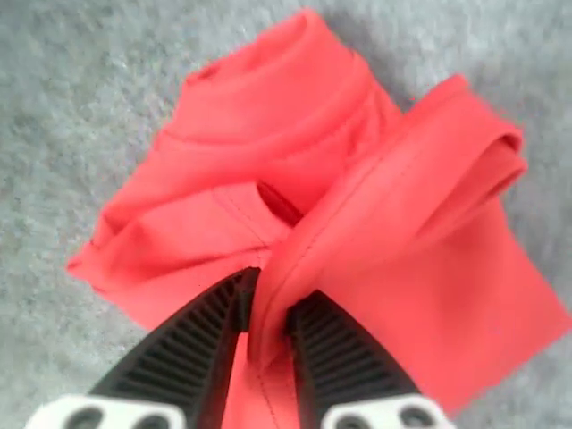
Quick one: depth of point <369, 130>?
5.1 in.
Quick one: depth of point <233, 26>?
5.4 in.
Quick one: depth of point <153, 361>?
3.5 in.
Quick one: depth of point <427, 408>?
3.0 in.
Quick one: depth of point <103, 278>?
5.8 in.
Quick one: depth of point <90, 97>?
5.7 in.
